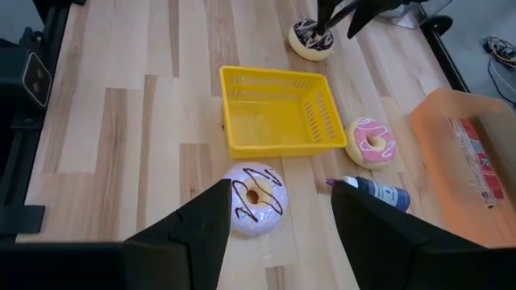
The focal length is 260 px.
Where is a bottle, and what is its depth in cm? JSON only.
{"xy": [395, 196], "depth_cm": 35.2}
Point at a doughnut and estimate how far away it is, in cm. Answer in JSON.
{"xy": [259, 189], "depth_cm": 30.8}
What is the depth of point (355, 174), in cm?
38.9
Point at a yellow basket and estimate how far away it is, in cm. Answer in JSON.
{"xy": [282, 120], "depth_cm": 38.9}
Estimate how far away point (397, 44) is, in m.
0.59
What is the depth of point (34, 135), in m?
0.28
